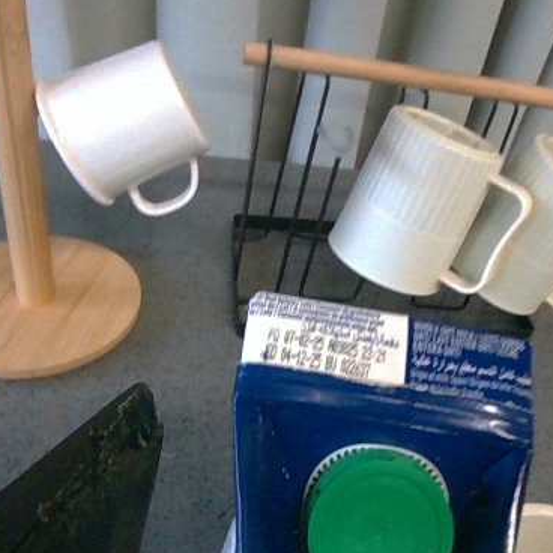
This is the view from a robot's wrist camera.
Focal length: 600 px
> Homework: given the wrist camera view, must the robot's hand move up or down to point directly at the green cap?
For pointing at the green cap, the required shift in the wrist image is down.
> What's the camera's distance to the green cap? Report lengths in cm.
The green cap has a depth from the camera of 12 centimeters.
